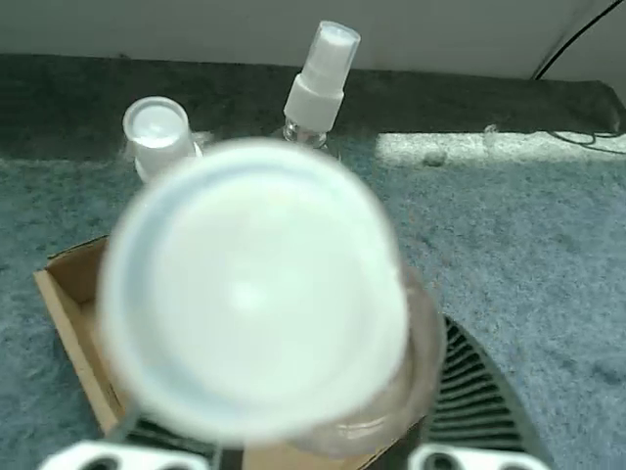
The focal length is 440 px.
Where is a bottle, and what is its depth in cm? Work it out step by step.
Position in the image: (316, 95)
Endpoints: (306, 145), (347, 27)
Span in pixels = sqrt((347 - 306)^2 + (145 - 27)^2) = 125 px
True span ≈ 5.0 cm
Depth = focal length * true span / span in pixels = 440 * 5.0 / 125 = 17.6 cm
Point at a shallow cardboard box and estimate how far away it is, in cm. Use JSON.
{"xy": [66, 283], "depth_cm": 22.0}
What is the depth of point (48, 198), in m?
0.279
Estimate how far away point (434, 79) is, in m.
0.438
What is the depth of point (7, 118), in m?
0.314
